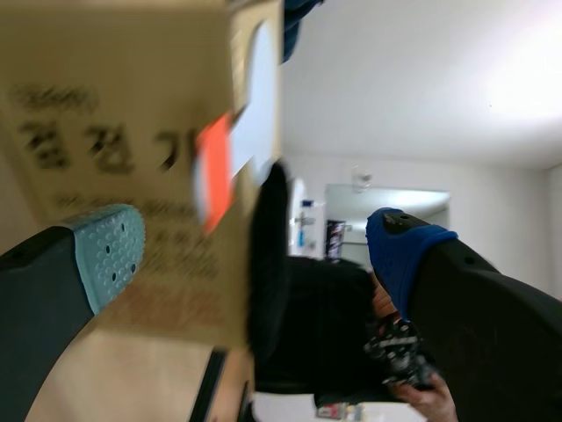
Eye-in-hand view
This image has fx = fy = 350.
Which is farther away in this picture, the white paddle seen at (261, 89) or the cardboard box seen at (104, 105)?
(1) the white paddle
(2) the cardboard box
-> 1
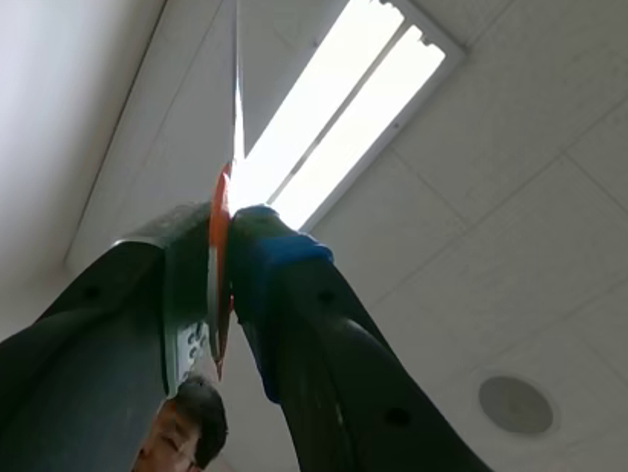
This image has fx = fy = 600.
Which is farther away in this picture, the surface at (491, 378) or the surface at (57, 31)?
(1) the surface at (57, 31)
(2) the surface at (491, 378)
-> 2
